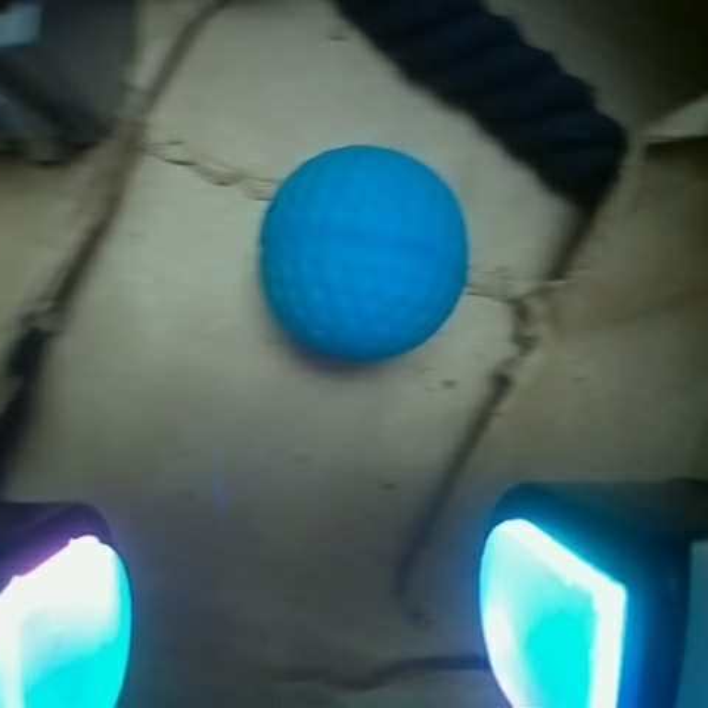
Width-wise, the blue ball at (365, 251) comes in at 4.2 cm.
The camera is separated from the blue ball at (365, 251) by 9.1 cm.
